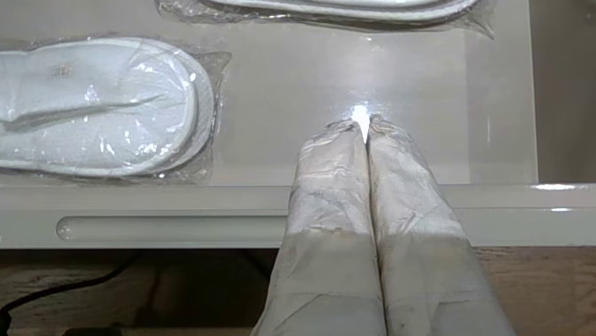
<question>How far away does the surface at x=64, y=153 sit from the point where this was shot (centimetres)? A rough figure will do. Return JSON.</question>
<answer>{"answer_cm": 46}</answer>
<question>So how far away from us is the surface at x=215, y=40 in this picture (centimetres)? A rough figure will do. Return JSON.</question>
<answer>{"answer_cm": 50}</answer>
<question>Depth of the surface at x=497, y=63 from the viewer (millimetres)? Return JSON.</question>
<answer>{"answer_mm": 475}</answer>
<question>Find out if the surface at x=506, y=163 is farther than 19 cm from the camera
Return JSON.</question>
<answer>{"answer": true}</answer>
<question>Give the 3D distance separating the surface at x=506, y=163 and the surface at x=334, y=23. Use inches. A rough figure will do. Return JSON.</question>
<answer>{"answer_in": 7}</answer>
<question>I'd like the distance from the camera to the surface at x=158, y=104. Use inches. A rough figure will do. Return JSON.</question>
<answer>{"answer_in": 18}</answer>
